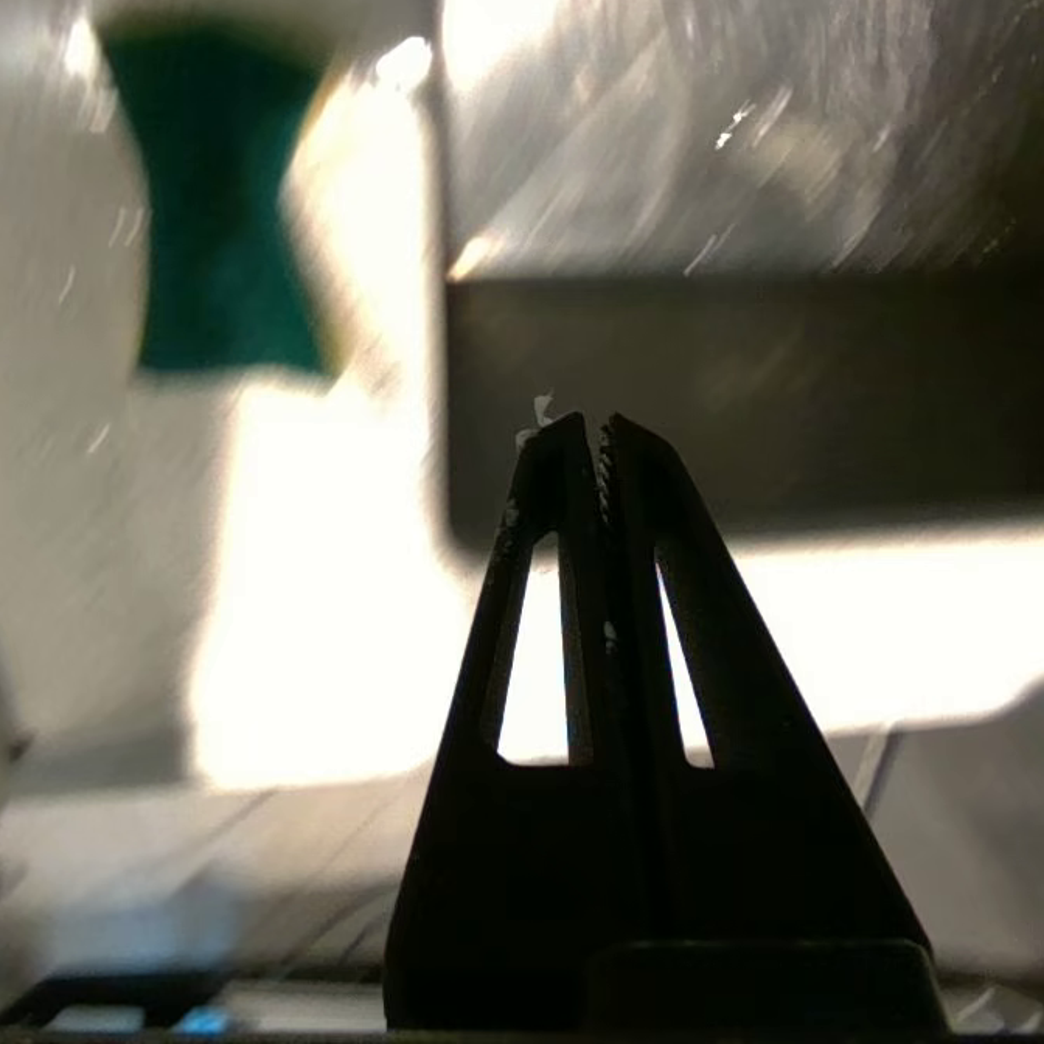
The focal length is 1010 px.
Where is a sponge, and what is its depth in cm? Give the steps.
Pixel: (213, 78)
Edge pixels: (210, 20), (217, 368)
Size in pixels = √((217 − 210)² + (368 − 20)²) = 348 px
Physical size ≈ 8.6 cm
Distance = focal length × physical size ÷ size in pixels = 1010 × 8.6 ÷ 348 = 25.0 cm
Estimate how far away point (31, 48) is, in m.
0.23
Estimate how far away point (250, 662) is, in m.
0.35
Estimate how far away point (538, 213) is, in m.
0.47
